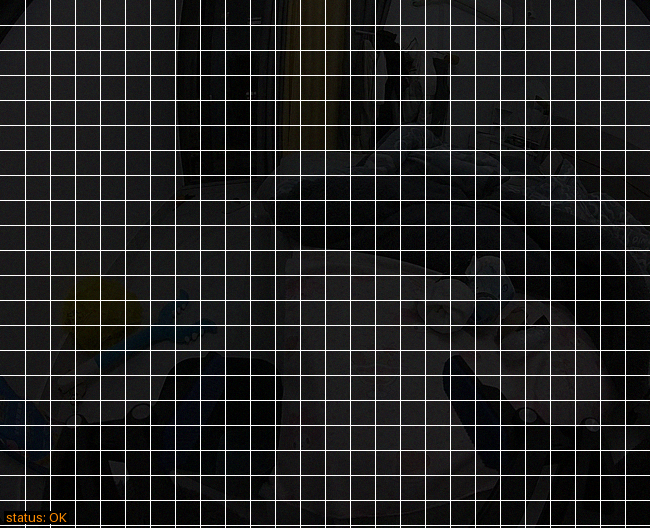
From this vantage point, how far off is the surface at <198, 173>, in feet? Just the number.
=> 7.4
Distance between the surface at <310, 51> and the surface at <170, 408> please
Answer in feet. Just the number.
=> 7.1
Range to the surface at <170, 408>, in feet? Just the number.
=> 0.2
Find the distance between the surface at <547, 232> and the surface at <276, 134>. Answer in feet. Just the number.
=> 6.1
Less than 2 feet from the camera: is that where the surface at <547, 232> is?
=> Yes.
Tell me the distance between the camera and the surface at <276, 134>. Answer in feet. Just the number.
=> 6.0
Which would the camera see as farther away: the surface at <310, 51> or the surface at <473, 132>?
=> surface at <473, 132>
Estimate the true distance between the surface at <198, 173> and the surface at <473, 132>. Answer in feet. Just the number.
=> 8.6
